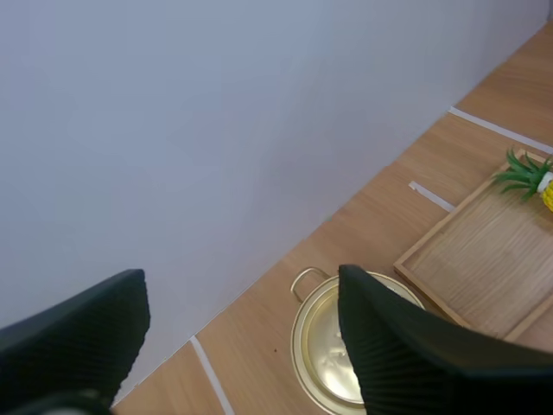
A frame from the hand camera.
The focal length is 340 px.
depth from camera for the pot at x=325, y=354 404 mm
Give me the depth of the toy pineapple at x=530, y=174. 430 mm
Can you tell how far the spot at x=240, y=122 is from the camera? 386 mm
